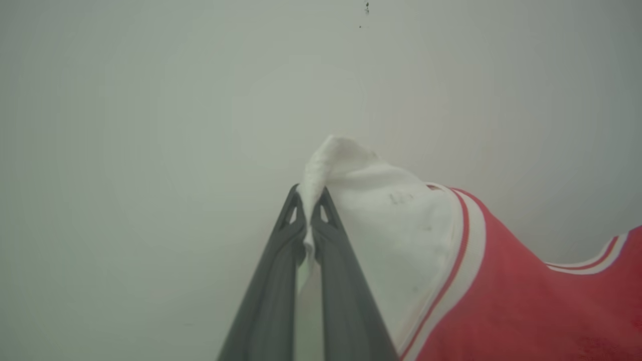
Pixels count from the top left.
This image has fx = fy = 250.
Q: between point (501, 194) and point (117, 135) which is further from camera
A: Point (501, 194)
Q: How far does the pale wall at pixel (151, 125) lie from the point of view of this shot?
A: Approx. 0.246 metres
Q: Estimate the true distance between point (117, 135) and point (249, 242).
A: Approx. 0.176 metres
Q: Estimate how far from the lens point (249, 242) is.
A: Approx. 0.283 metres
Q: Point (125, 266): how much farther than point (95, 68)?
A: Approx. 0.039 metres
Q: What's the range from the camera to point (547, 23)?
A: Approx. 0.334 metres
Q: the depth at point (586, 242)?
A: Approx. 0.343 metres
Q: Distance from point (125, 266) to the pale wall at pixel (151, 125)?
A: Approx. 0.166 metres
